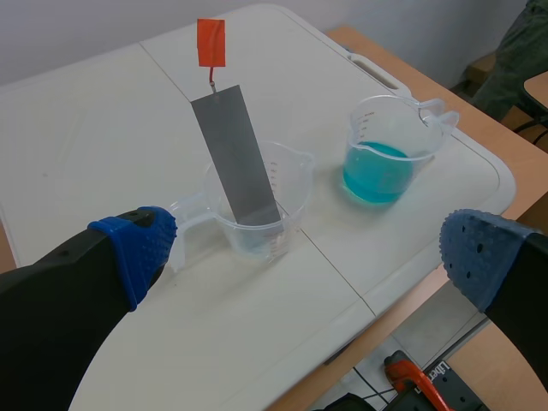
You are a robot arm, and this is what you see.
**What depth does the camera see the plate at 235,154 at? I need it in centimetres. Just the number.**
30.7

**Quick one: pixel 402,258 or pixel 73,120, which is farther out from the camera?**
pixel 73,120

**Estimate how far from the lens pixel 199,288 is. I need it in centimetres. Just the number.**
32.2

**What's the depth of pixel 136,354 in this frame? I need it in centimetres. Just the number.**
28.6

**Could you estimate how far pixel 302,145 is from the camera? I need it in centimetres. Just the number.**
42.8

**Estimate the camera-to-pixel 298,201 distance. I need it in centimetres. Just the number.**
37.9

